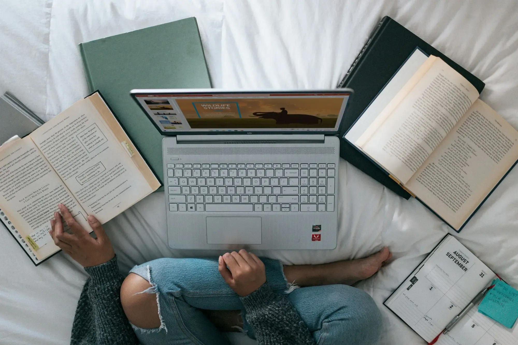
> Using depth, how far is the laptop at pixel (249, 166) from the green hardcover book at pixel (144, 71)? A rough figure will do.
31 centimetres.
> Estimate depth: the laptop at pixel (249, 166). A rough figure will do.
107 centimetres.
> What's the length of the vector from the laptop keyboard at pixel (251, 187) to the black book cover at pixel (376, 77)? A rough figure will do.
35 centimetres.
